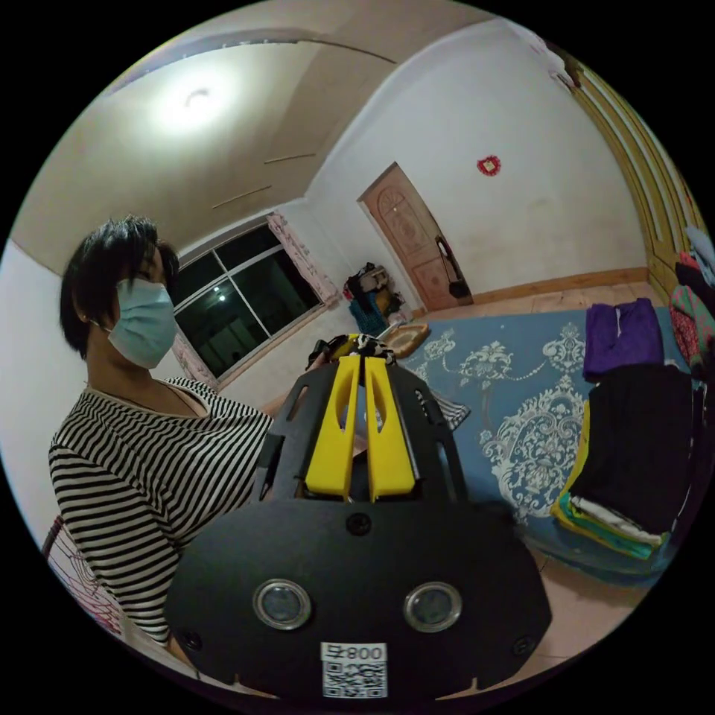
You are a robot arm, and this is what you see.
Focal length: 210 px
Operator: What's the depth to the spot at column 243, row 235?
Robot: 3.63 m.
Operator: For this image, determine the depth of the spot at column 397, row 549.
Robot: 0.04 m.
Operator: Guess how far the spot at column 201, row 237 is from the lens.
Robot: 2.97 m.
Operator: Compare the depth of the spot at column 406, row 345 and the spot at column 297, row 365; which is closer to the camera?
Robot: The spot at column 406, row 345.
